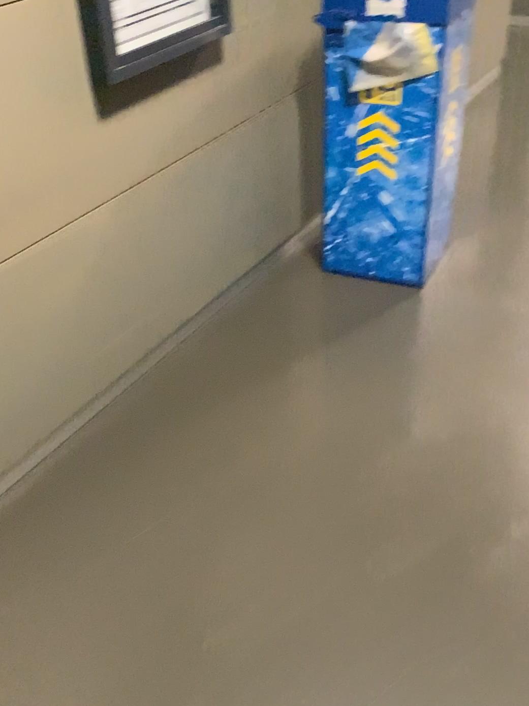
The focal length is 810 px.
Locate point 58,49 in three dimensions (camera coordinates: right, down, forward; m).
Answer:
(-0.46, -0.67, 1.79)

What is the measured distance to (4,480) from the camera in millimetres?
2000

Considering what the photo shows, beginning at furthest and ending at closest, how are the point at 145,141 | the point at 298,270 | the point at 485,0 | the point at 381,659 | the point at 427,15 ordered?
the point at 485,0, the point at 298,270, the point at 427,15, the point at 145,141, the point at 381,659

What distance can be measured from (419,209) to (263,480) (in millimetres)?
1123

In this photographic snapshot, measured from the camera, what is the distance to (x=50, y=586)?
1.78 meters

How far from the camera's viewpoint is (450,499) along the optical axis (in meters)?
1.95

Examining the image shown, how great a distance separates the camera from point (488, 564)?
1782mm

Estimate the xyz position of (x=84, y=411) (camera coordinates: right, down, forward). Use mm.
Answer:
(-496, 162, 2228)

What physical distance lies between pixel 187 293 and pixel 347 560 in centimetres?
107

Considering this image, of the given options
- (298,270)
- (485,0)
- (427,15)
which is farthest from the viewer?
(485,0)

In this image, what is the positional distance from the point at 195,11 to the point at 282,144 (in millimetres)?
739

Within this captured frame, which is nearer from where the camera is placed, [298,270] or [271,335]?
[271,335]

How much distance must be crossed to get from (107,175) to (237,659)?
1.20 meters

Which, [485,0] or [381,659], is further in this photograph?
[485,0]

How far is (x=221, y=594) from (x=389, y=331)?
3.67 feet

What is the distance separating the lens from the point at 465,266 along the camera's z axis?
288cm

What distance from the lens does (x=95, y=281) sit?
6.97ft

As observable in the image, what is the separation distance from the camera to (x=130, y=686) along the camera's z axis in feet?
5.14

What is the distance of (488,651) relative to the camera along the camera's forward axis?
1604mm

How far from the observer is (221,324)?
2648 millimetres

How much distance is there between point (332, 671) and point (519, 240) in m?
1.98

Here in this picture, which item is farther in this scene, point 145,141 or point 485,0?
point 485,0

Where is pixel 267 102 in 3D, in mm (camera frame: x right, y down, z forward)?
(10, -822, 2665)
